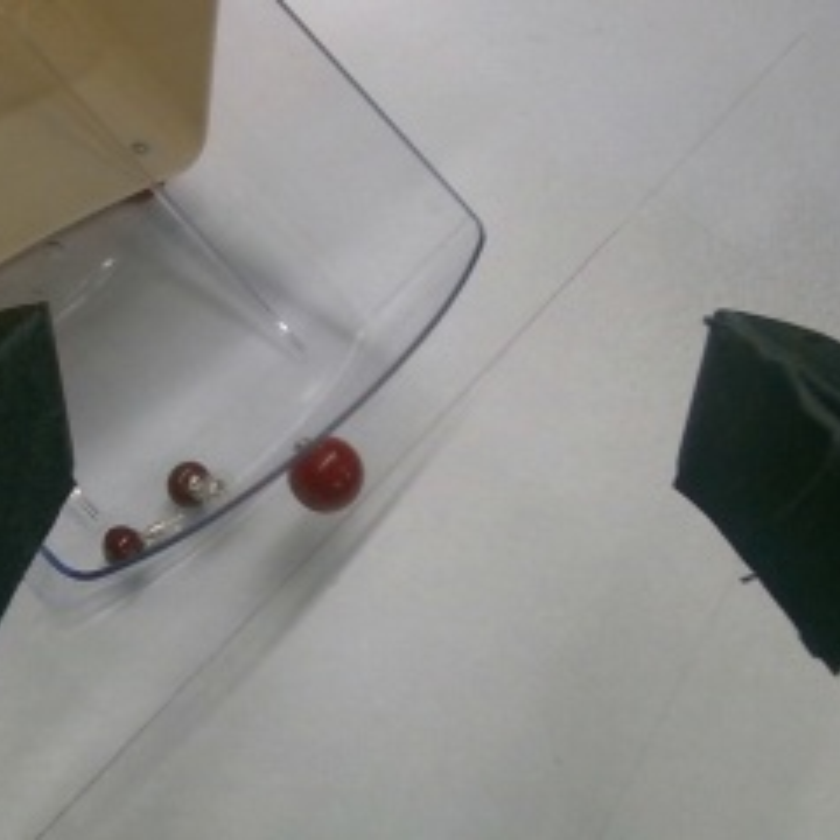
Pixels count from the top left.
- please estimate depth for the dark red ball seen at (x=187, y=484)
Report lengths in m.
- 0.188 metres
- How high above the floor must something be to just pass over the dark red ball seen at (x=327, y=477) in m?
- 0.034 metres
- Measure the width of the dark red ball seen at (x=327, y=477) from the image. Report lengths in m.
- 0.016 metres
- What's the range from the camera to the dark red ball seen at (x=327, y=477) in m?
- 0.167 metres
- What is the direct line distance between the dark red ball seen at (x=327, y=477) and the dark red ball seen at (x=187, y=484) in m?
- 0.040 metres
